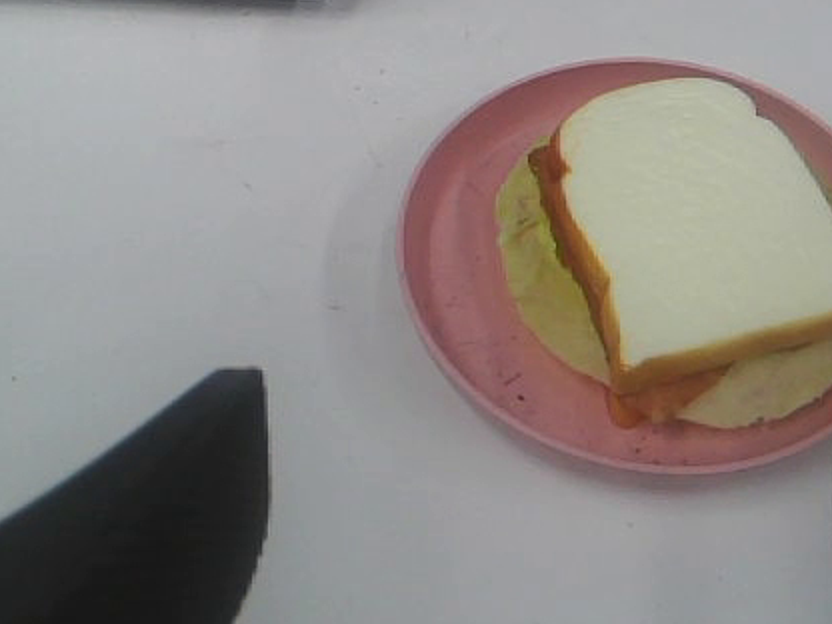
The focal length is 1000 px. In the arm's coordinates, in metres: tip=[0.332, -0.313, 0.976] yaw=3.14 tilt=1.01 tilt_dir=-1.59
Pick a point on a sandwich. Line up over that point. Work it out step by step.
Sandwich: at (683, 265)
Where the gripper would land: below the image
Gap right in the image ~ 0.058 m
Gap up in the image ~ 0.147 m
Image right, in the arm's axes = (cos(yaw), sin(yaw)) = (cos(3.14), sin(3.14)) = (-1.000, 0.002)
Image up, in the arm's axes = (-sin(yaw), cos(yaw)) = (-0.002, -1.000)
Move = gap right * image right + gap up * image up = 0.058 * (-1.000, 0.002) + 0.147 * (-0.002, -1.000) = (-0.058, -0.147) m
Goal = tip + move = (0.332, -0.313) + (-0.058, -0.147) = (0.274, -0.460) m
Length of the move = sqrt((-0.058)**2 + (-0.147)**2) = 0.158 m
Already lined up (within 0.02 m)? 0.158 >= 0.02, so no
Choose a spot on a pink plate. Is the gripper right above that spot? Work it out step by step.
Pink plate: at (473, 331)
Where the gripper would land: below the image
Gap right in the image ~ -0.020 m
Gap up in the image ~ 0.145 m
Image right, in the arm's axes = (cos(yaw), sin(yaw)) = (cos(3.14), sin(3.14)) = (-1.000, 0.002)
Image up, in the arm's axes = (-sin(yaw), cos(yaw)) = (-0.002, -1.000)
Move = gap right * image right + gap up * image up = -0.020 * (-1.000, 0.002) + 0.145 * (-0.002, -1.000) = (0.020, -0.145) m
Goal = tip + move = (0.332, -0.313) + (0.020, -0.145) = (0.352, -0.458) m
Length of the move = sqrt(0.020**2 + (-0.145)**2) = 0.146 m
Lined up (within 0.02 m)? 0.146 >= 0.02, so no
